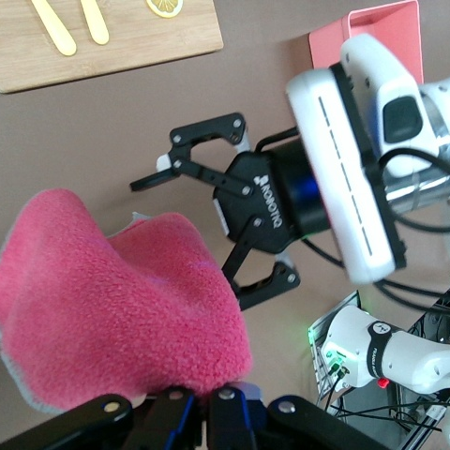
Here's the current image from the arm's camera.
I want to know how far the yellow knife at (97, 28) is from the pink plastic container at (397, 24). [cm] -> From the yellow knife at (97, 28) to the pink plastic container at (397, 24) it is 60.8 cm.
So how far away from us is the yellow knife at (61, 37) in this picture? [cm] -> Looking through the camera, the yellow knife at (61, 37) is about 45.9 cm away.
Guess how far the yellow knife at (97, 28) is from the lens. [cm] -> The yellow knife at (97, 28) has a depth from the camera of 48.3 cm.
